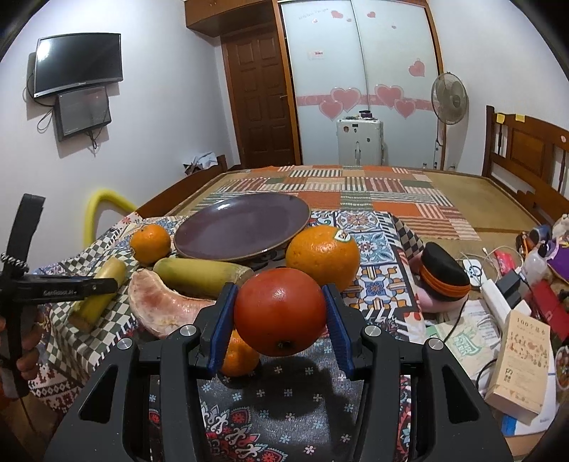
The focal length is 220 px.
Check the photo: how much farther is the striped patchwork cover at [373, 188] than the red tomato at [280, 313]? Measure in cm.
It's 80.6 cm deeper.
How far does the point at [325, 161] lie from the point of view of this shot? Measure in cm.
Depth: 204.7 cm.
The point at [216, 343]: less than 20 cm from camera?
yes
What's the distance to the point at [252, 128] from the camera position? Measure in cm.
Depth: 258.8 cm.
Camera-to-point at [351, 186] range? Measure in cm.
I'd say 94.3 cm.
